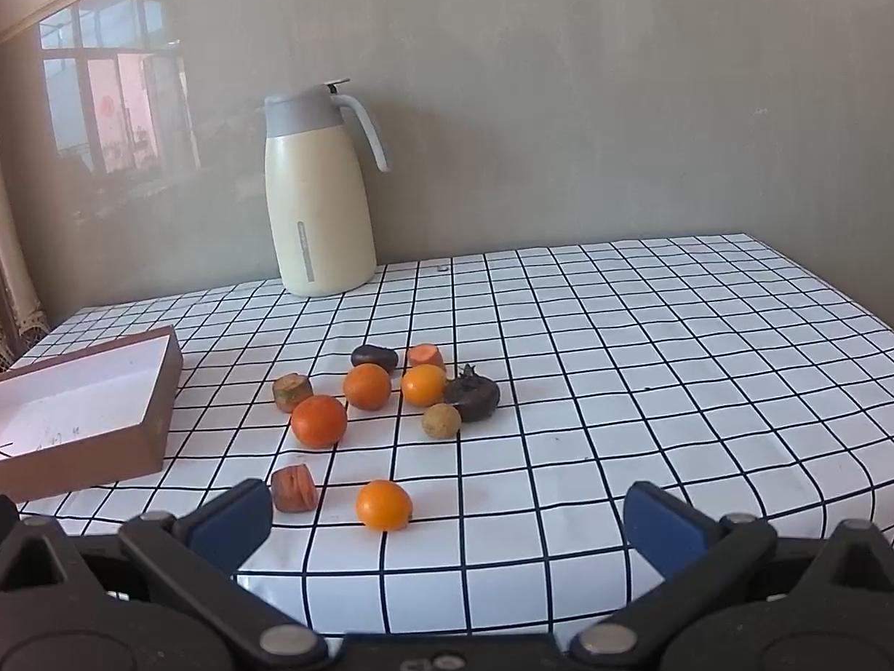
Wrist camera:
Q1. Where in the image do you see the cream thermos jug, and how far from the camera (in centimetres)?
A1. 318,200, 62.8 cm

